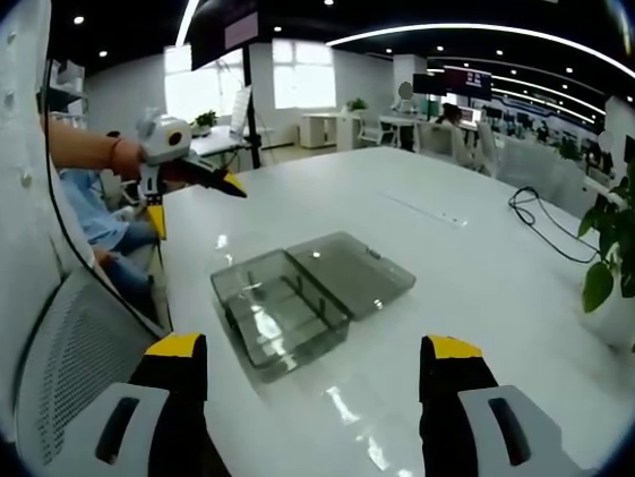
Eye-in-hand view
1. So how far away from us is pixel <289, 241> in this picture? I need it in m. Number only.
0.454
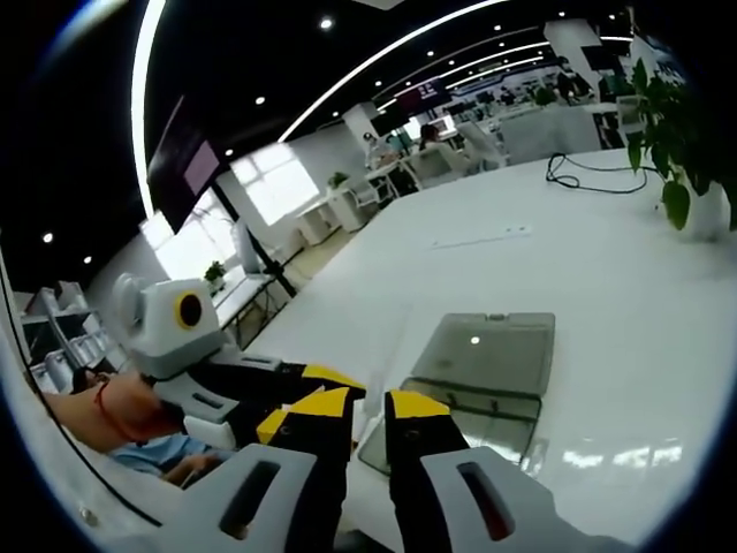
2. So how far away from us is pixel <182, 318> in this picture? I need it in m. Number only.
0.131
